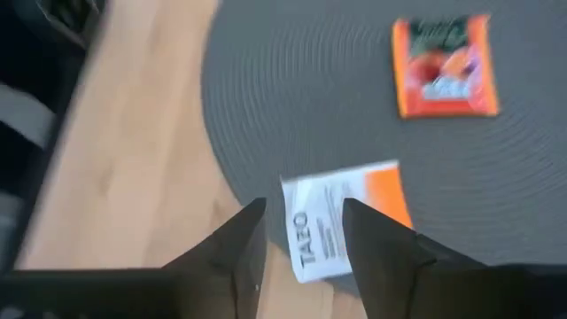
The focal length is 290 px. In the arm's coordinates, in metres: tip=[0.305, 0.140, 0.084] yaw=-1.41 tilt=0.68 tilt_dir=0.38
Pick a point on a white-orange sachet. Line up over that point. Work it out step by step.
White-orange sachet: at (322, 219)
Spot straight below the gripper: (319, 227)
Error right in the picture: about 0.003 m
Error up in the picture: about 0.005 m
Picture right, in the arm's axes = (cos(yaw), sin(yaw)) = (cos(-1.41), sin(-1.41)) = (0.160, -0.987)
Picture up, in the arm's axes = (-sin(yaw), cos(yaw)) = (0.987, 0.160)
Move = error right * picture right + error up * picture up = 0.003 * (0.160, -0.987) + 0.005 * (0.987, 0.160) = (0.005, -0.002) m
Goal = tip + move = (0.305, 0.140) + (0.005, -0.002) = (0.310, 0.138) m
Distance to move = sqrt(0.005^2 + (-0.002)^2) = 0.005 m
Lined up already (within 0.02 m)? 0.005 < 0.02, so yes
